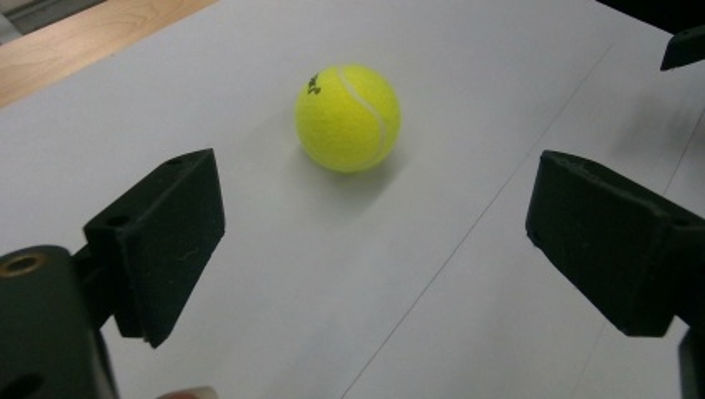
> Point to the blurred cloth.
No blurred cloth in view, so I can't say.
> What distance separates the surface at <514, 160> from the camera (cm)? Round it. Tell me briefly.
27 cm or so.
> How far is the ball from where the picture was taken (cm)? Round it. Tell me briefly.
Its depth is about 20 cm.
